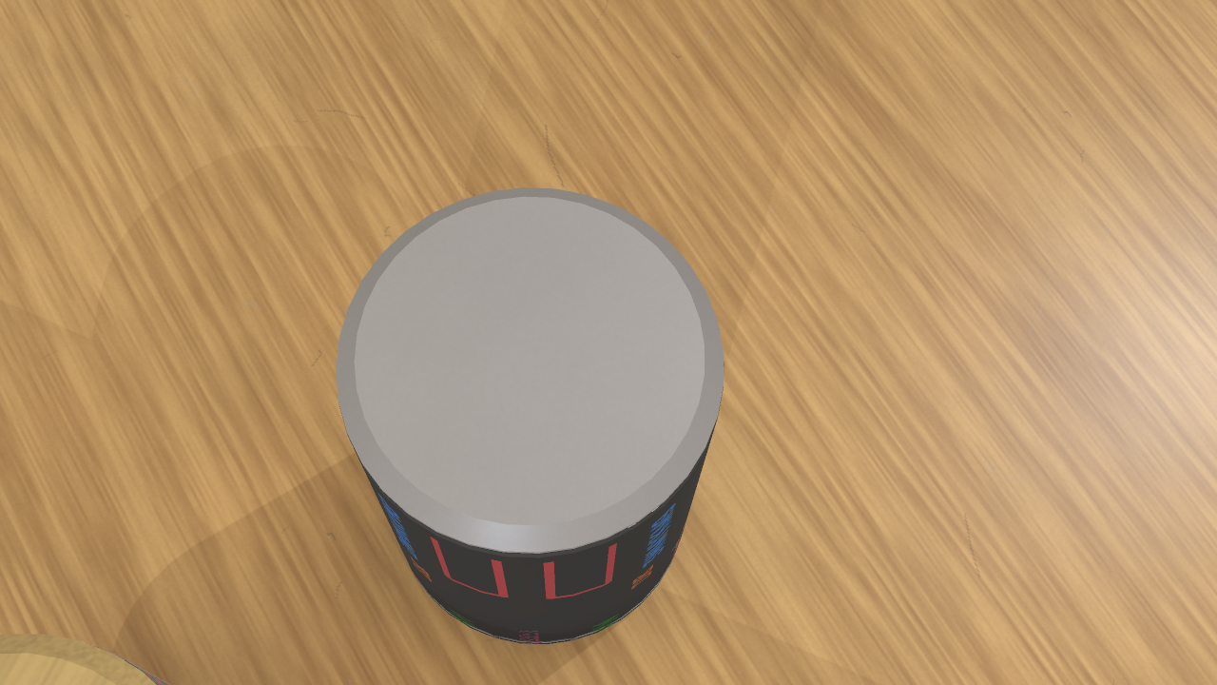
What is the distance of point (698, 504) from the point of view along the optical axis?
15.03 inches

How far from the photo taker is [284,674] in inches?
14.33

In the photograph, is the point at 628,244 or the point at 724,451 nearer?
the point at 628,244

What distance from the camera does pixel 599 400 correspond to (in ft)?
0.90

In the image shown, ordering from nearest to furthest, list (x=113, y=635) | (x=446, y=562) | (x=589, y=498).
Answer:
(x=589, y=498) < (x=446, y=562) < (x=113, y=635)

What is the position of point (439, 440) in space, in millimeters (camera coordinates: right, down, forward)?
(-31, 18, 272)

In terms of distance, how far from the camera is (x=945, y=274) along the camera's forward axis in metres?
0.41

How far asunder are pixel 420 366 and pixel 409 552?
6.2 cm

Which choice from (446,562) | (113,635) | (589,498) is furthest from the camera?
(113,635)

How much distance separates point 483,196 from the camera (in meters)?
0.29

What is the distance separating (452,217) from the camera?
0.944 ft

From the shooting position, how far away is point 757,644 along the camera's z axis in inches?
14.54

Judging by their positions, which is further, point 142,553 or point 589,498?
point 142,553

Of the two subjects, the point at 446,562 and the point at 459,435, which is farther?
the point at 446,562

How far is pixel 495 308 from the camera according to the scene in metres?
0.28

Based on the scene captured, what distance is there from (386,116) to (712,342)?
17.3 cm

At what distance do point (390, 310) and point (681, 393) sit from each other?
0.188 ft

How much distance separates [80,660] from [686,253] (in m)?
0.20

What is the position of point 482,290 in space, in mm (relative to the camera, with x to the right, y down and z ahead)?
(-24, -10, 282)

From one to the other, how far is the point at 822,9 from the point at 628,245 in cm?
17.9

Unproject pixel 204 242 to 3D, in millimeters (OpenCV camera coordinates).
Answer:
(-111, -27, 405)

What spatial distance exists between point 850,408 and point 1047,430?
5.2cm

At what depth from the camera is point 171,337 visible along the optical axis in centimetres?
39.4
